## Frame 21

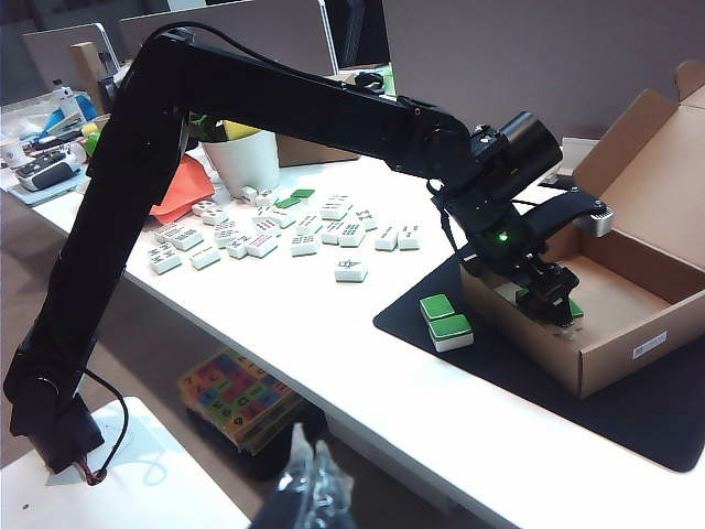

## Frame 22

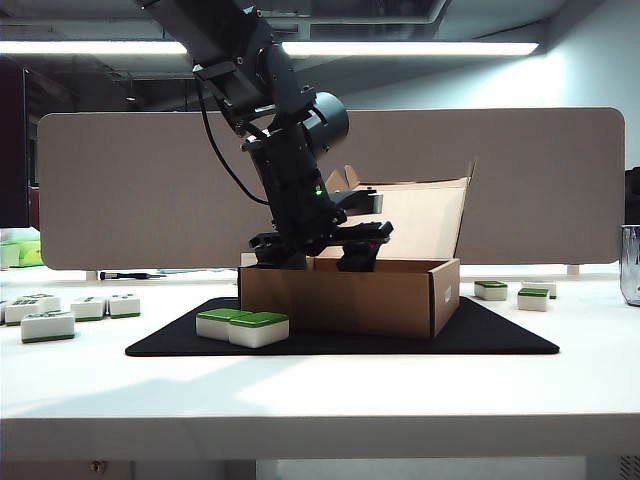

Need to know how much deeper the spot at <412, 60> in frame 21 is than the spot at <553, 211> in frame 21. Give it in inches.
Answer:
23.3
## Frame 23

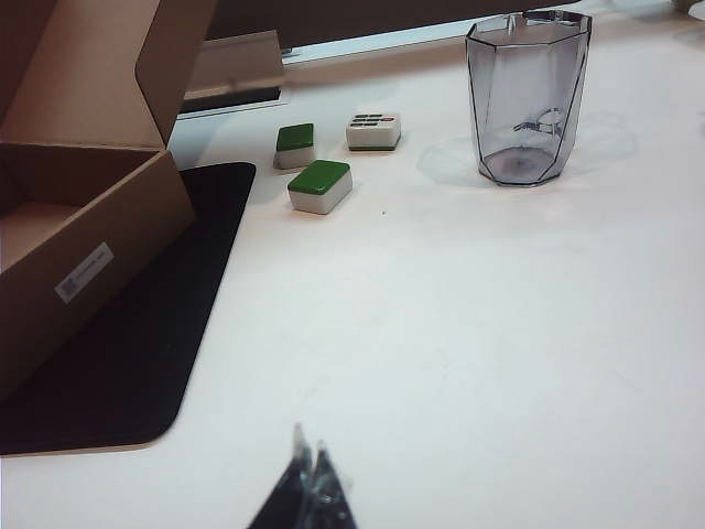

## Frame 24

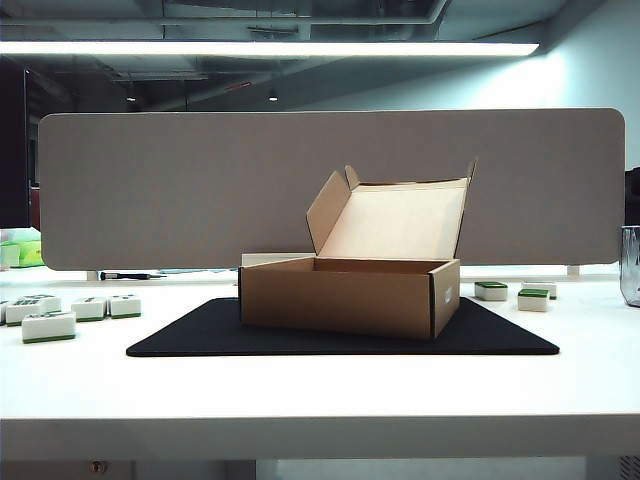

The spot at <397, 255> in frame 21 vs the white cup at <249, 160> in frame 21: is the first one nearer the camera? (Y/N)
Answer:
Y
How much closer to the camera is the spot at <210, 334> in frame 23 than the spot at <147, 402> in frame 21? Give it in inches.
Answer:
55.3
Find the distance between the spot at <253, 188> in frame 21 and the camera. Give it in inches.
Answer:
41.6
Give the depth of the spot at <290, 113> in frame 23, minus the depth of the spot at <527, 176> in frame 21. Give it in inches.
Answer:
3.1
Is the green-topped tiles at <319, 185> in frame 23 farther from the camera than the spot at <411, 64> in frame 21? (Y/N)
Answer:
N
